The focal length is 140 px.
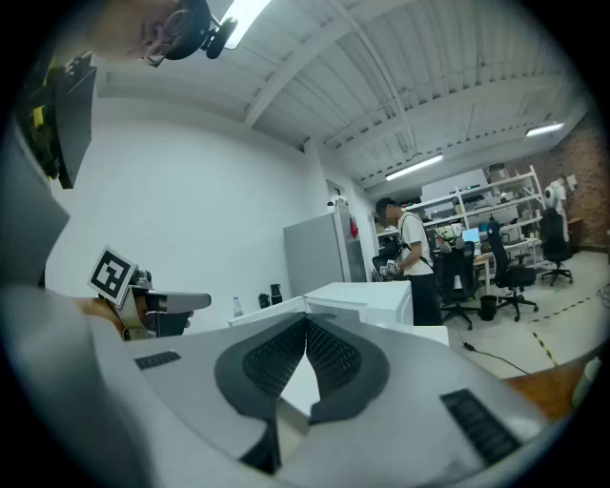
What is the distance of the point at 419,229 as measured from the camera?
1070mm

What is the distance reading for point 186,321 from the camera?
190mm

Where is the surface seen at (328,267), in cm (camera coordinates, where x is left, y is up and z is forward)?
(-16.4, -17.9, 102.4)

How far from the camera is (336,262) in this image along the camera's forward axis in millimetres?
984

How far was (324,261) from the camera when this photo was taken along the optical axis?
104.0cm

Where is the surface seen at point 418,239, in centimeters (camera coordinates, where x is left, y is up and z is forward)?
(-96.2, 2.6, 103.6)

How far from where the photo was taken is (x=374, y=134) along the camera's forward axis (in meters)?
1.697

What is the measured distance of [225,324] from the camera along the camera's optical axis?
855 millimetres

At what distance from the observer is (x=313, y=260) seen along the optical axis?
3.592ft

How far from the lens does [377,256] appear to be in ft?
7.050

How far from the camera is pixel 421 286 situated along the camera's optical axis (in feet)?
3.396

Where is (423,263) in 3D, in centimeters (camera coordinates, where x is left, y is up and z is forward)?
(-103.7, -18.3, 104.8)
